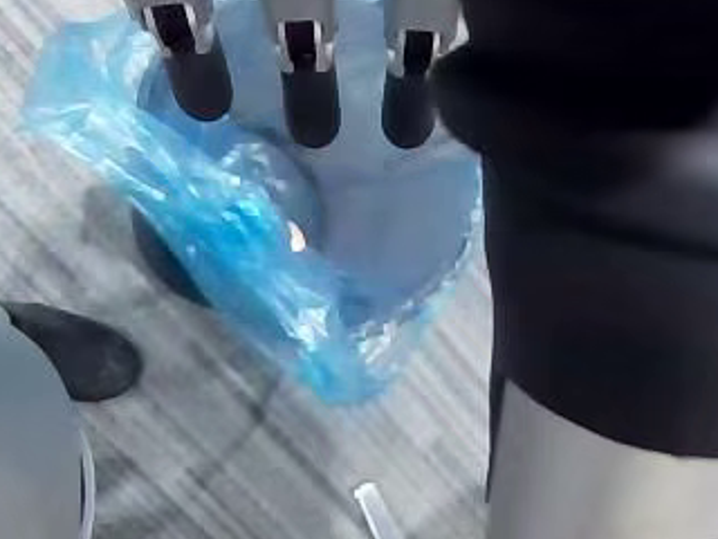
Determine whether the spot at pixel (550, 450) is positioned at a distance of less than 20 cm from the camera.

Yes.

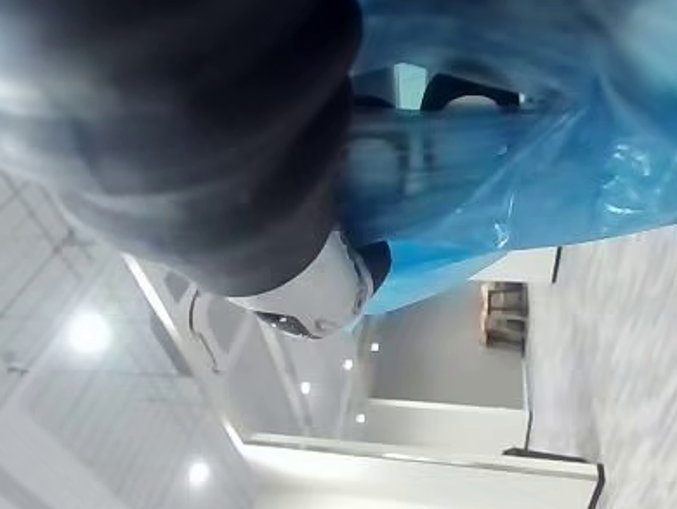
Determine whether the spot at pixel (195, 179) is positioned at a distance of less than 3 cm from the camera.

No.

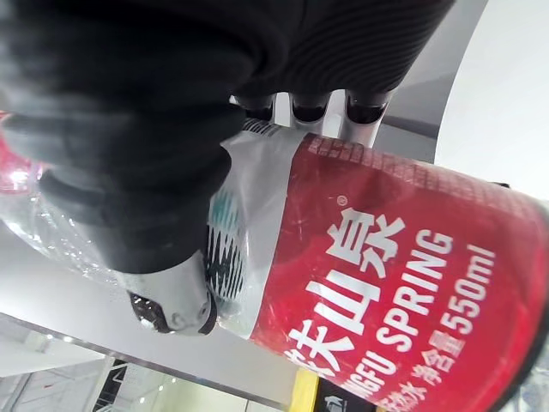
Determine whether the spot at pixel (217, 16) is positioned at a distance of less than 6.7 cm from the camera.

Yes.

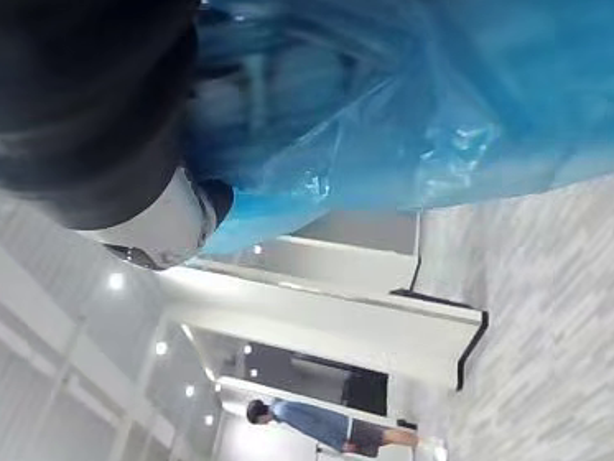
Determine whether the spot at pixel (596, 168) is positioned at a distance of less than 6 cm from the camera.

No.

